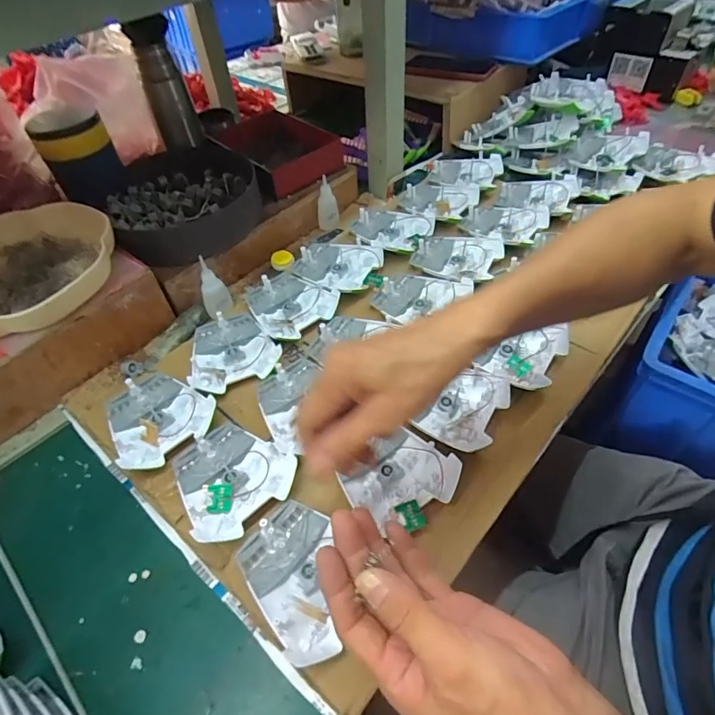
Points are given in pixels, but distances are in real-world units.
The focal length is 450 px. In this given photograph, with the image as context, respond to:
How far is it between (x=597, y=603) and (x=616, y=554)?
0.059m

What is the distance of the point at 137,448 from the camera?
449 millimetres

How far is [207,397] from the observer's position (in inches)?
18.43

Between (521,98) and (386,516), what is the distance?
799 mm

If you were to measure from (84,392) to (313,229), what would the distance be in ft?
1.264

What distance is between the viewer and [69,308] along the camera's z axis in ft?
1.537

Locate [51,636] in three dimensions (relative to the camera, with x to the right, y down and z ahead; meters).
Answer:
(-0.245, 0.223, 0.362)

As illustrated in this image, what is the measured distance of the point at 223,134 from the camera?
2.339ft

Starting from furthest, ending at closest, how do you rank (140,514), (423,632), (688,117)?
(688,117)
(140,514)
(423,632)

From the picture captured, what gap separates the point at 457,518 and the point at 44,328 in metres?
0.444

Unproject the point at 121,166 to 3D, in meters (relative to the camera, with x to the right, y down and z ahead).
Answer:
(-0.337, -0.272, 0.644)

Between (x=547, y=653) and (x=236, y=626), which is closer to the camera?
(x=547, y=653)

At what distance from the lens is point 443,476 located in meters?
0.404

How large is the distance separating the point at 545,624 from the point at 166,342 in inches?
20.01

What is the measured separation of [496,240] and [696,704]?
50.2 cm

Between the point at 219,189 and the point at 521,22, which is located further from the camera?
the point at 521,22

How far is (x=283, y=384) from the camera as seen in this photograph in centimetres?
48.9

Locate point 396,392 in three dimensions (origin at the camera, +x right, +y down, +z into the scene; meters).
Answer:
(0.024, 0.021, 0.277)

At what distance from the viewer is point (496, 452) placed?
0.425m

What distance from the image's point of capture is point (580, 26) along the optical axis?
90.6cm

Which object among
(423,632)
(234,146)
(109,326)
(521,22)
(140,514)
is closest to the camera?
(423,632)

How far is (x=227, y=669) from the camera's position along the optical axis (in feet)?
1.123
